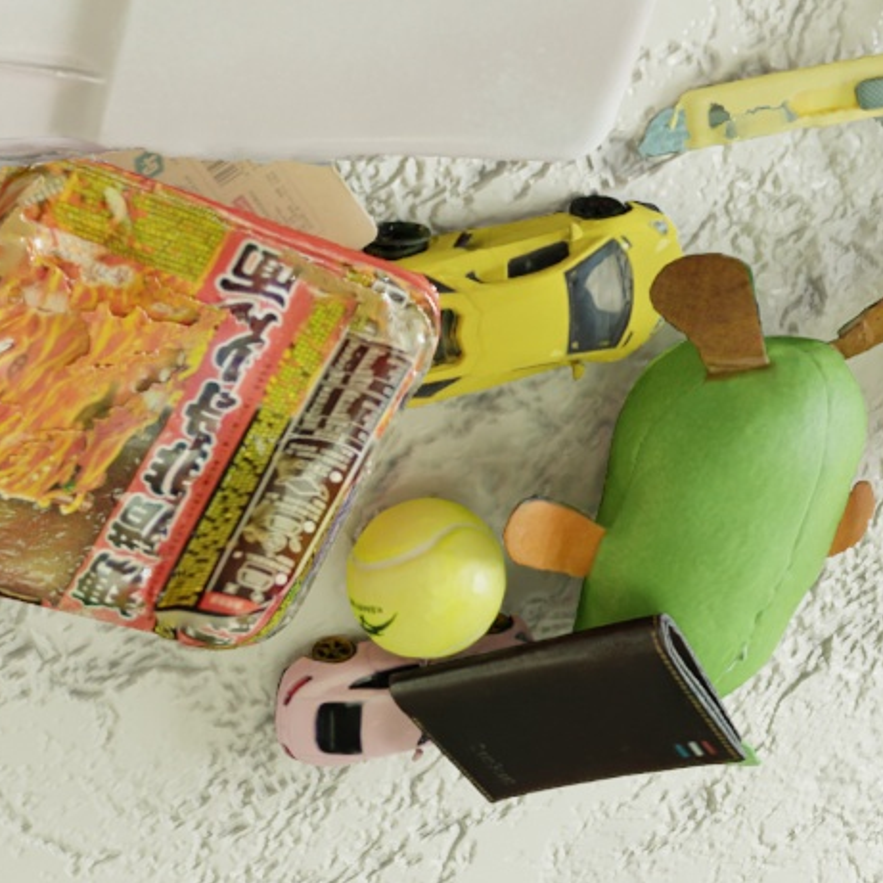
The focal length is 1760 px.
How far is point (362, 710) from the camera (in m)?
0.74
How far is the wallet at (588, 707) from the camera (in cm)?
72.8
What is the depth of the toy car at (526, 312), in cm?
69.4
